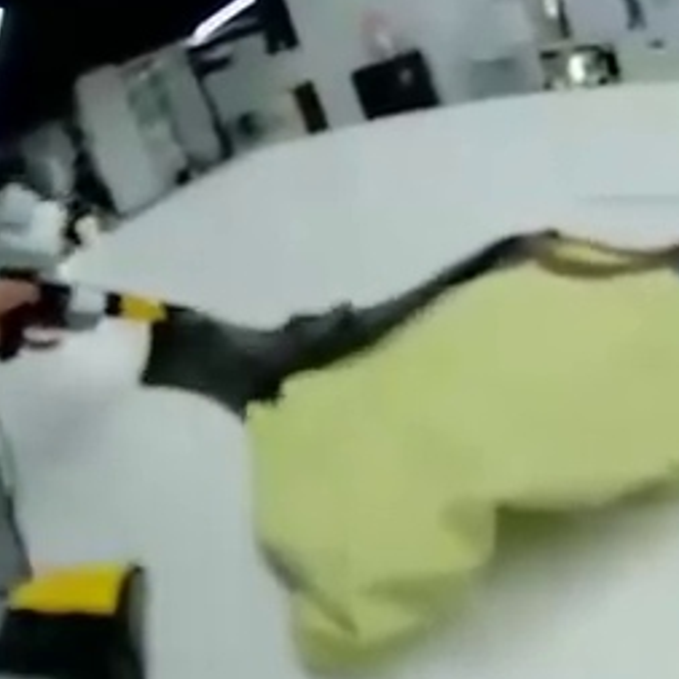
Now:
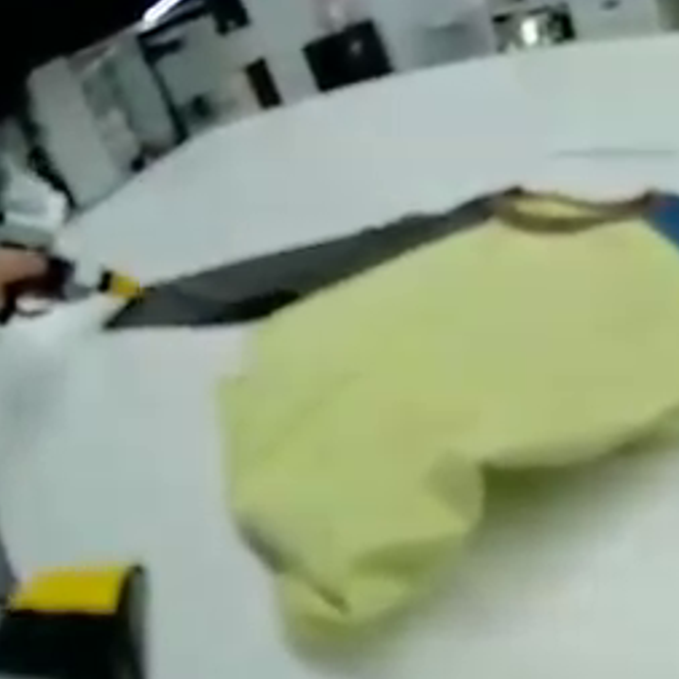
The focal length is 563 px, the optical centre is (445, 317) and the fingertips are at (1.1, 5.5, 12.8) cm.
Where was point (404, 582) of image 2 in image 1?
[413, 610]
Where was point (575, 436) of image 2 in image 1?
[591, 481]
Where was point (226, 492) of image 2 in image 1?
[250, 514]
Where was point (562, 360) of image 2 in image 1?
[584, 407]
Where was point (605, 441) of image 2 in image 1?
[618, 488]
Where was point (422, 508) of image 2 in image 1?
[436, 541]
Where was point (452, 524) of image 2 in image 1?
[463, 558]
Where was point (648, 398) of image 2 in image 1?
[664, 448]
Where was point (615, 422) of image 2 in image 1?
[631, 470]
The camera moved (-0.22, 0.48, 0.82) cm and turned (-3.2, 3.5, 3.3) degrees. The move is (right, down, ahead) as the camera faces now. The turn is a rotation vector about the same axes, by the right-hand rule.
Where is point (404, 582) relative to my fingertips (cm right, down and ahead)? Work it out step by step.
Match in image 1: (413, 610)
Lens distortion: too large to triangulate
Depth by eye ~ 18.3 cm
Right of the camera ~ -1.5 cm
Down from the camera ~ 9.3 cm
From the fingertips = (right, down, depth) - fingertips = (-1.5, 9.3, 18.3) - (1.1, 5.5, 12.8) = (-2.6, 3.8, 5.5) cm
Would closing now pinch that exact spot? no
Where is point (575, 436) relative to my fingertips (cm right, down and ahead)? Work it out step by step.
Match in image 1: (591, 481)
Lens distortion: too large to triangulate
Depth by eye ~ 20.1 cm
Right of the camera ~ 4.8 cm
Down from the camera ~ 4.4 cm
From the fingertips = (right, down, depth) - fingertips = (4.8, 4.4, 20.1) - (1.1, 5.5, 12.8) = (3.7, -1.1, 7.3) cm
Would closing now pinch that exact spot? no
